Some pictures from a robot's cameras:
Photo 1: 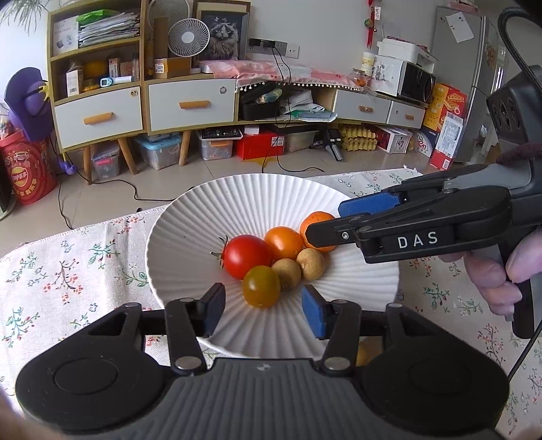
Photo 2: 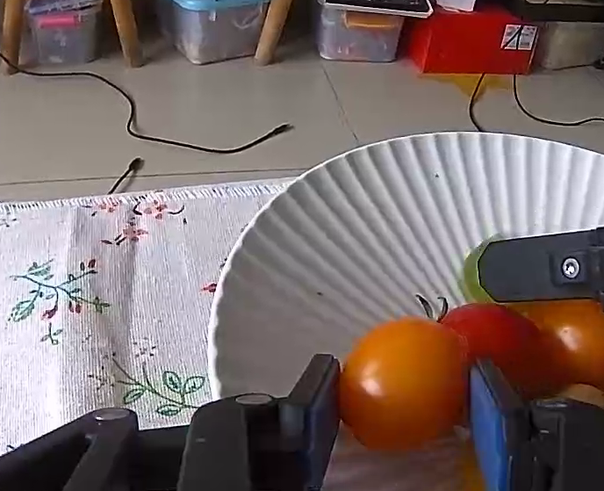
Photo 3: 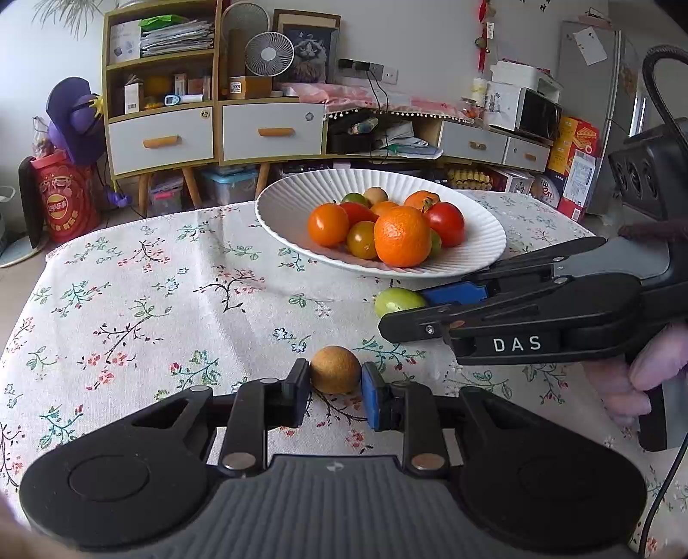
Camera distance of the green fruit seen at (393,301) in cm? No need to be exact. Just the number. 19
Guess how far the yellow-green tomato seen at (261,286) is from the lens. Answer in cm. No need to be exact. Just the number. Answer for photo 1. 17
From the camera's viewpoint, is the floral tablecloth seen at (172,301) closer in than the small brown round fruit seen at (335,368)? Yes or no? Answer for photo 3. no
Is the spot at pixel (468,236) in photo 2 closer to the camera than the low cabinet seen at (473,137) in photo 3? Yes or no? yes
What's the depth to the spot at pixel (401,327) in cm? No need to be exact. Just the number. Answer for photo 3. 17
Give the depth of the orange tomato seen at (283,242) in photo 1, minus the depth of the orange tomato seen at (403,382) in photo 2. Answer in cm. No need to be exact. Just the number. 6
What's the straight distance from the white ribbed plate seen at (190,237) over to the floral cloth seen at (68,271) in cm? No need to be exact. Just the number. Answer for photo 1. 14
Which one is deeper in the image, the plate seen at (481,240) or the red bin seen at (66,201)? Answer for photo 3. red bin
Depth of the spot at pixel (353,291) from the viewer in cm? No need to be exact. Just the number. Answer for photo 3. 22
